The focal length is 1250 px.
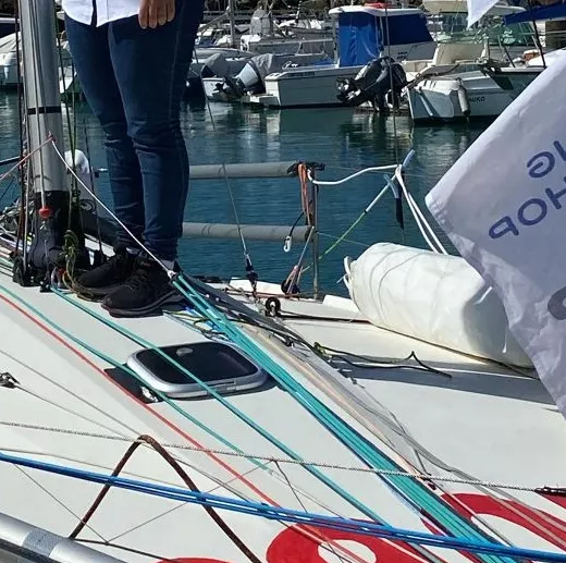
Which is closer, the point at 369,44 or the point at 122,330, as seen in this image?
the point at 122,330

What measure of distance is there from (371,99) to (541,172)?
81.2ft

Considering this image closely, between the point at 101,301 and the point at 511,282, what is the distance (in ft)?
5.38

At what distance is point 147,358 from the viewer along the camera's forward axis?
3.37 meters

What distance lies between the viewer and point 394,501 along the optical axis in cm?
287

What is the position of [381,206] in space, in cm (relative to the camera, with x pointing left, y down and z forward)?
(-125, -96, 1597)

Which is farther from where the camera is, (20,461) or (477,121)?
(477,121)

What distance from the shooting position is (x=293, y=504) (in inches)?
112

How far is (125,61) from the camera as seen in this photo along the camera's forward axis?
12.5ft

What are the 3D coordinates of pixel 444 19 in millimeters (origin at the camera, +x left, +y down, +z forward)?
(-4375, -7116, 33822)

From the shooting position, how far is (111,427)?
313 centimetres

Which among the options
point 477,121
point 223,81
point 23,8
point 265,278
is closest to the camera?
point 23,8

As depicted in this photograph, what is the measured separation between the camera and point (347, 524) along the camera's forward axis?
228 centimetres

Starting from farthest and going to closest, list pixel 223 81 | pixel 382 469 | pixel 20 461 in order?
pixel 223 81
pixel 382 469
pixel 20 461

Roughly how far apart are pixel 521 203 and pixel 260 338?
1.35 metres

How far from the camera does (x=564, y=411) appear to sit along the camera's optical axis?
2.55 meters

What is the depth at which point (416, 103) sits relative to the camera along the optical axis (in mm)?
25173

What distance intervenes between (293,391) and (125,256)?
2.80ft

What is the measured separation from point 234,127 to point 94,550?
992 inches

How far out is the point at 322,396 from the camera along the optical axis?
3339 millimetres

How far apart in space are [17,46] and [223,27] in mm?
33884

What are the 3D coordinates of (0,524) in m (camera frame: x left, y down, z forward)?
(0.49, 0.42, 2.14)

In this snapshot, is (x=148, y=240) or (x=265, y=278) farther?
(x=265, y=278)
